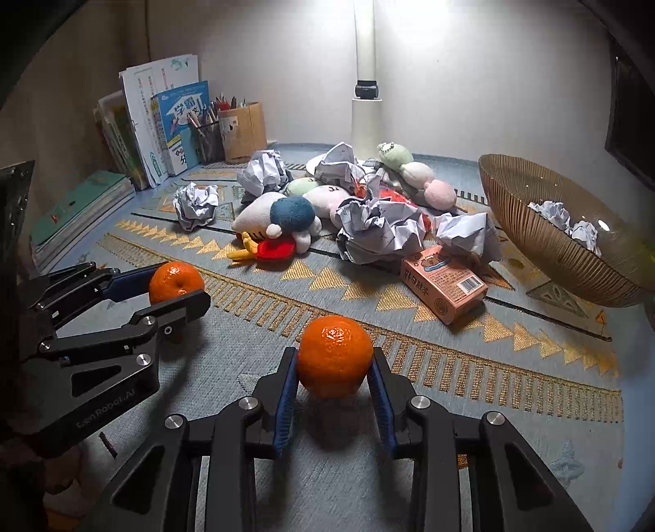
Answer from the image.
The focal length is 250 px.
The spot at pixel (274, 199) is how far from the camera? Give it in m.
0.214
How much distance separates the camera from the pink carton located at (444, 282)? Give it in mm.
160
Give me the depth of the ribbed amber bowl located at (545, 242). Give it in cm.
13.8
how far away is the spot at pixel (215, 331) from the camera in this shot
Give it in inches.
6.5
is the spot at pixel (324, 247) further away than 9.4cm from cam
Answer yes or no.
yes
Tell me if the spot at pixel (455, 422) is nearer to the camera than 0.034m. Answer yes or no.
no
